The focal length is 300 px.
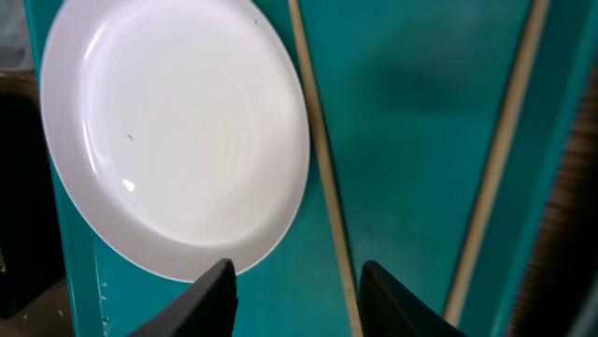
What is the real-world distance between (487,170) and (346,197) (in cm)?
7.2

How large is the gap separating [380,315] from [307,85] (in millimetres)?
120

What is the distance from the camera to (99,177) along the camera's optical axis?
216mm

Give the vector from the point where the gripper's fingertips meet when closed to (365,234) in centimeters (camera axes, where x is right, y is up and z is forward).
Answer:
(4.0, -0.4, 8.0)

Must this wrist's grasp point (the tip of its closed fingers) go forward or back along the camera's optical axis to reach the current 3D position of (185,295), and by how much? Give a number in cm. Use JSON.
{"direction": "back", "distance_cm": 2.4}

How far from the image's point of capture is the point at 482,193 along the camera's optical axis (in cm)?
14.9

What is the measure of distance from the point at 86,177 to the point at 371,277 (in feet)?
0.714

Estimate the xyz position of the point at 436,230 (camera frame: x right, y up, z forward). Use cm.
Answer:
(7.5, -3.4, 16.2)

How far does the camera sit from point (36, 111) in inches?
9.22

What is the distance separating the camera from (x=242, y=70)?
0.164 metres

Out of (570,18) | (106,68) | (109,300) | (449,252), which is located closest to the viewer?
(570,18)

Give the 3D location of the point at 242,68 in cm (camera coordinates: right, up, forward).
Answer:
(-2.9, 5.3, 16.4)

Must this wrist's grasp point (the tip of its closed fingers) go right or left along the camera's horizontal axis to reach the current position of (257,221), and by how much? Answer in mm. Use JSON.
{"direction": "left", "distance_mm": 24}

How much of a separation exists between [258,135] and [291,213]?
1.89 inches

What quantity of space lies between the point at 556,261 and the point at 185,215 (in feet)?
0.690

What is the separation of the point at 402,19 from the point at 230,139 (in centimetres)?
11.1

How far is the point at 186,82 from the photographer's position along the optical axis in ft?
0.597

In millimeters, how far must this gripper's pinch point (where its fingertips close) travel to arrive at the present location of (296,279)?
107

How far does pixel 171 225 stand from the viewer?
210 mm

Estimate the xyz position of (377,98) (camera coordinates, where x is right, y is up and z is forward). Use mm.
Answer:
(42, 35, 156)

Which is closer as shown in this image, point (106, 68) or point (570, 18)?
point (570, 18)

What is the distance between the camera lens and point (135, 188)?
0.698 ft

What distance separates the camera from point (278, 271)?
0.198 m

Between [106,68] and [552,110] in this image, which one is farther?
[106,68]

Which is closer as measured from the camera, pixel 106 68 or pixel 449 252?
pixel 449 252

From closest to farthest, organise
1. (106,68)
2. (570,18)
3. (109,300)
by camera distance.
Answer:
(570,18) < (106,68) < (109,300)

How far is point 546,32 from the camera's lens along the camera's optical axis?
0.126 m
